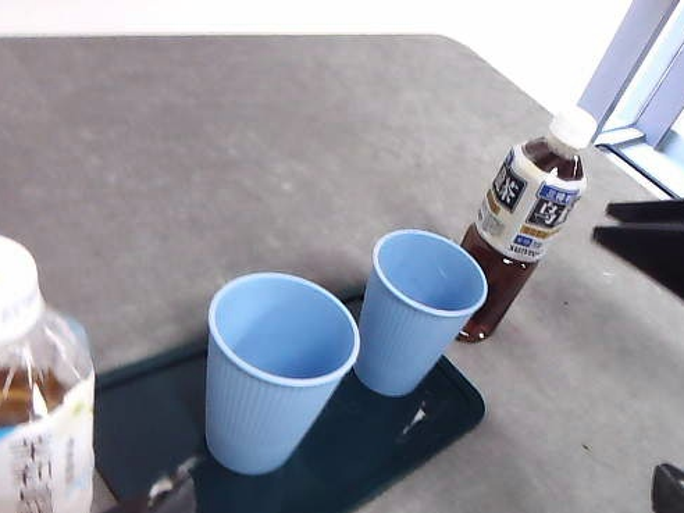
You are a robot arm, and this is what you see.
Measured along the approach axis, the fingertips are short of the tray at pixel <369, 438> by 0.294 m.
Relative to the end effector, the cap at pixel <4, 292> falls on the left.
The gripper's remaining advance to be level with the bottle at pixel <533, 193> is 0.364 m.
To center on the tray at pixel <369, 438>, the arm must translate left.
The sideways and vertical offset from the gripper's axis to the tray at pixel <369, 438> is 0.041 m to the left and 0.157 m down.
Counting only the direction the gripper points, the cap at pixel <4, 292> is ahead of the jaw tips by 0.071 m.
